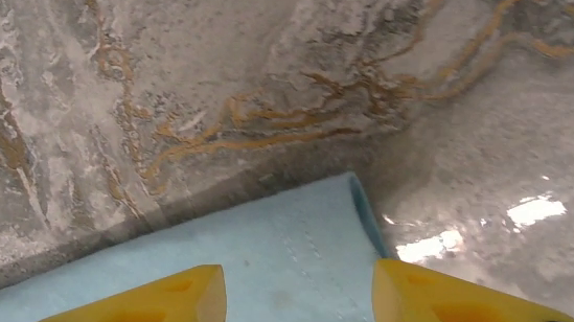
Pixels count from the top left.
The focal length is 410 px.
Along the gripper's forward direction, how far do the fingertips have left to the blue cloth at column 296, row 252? 2.2 cm ahead.
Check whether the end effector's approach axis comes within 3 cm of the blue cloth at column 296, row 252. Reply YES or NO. YES.
